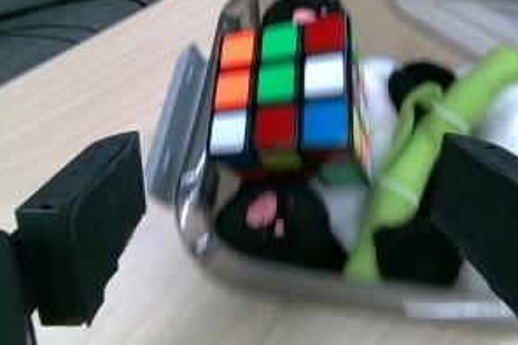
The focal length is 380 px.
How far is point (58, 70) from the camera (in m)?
0.349
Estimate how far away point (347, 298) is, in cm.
12.5
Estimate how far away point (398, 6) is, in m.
0.210
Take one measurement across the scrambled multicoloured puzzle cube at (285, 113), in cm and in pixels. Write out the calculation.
Real size ~ 6.6 cm
Edges: (278, 24), (290, 176)
Apparent size = sqrt((290 - 278)**2 + (176 - 24)**2) = 152 px
